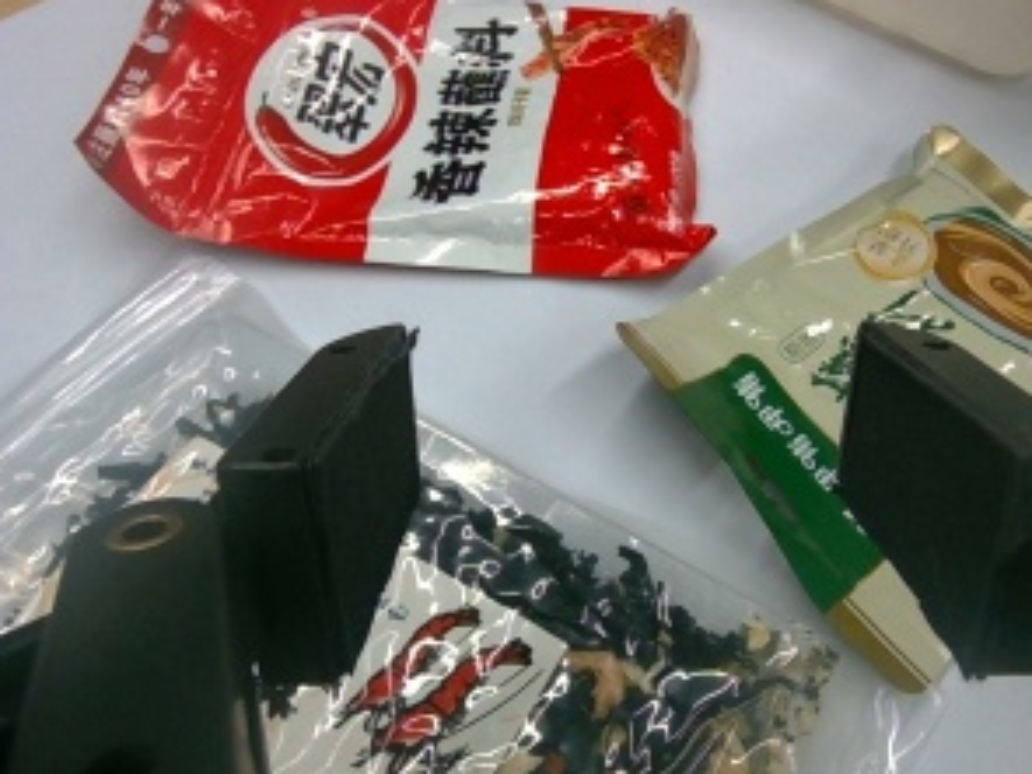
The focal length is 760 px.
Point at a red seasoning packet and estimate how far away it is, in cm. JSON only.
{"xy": [411, 127], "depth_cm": 29.2}
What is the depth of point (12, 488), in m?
0.208
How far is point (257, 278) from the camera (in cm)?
26.3
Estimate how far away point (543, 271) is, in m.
0.266
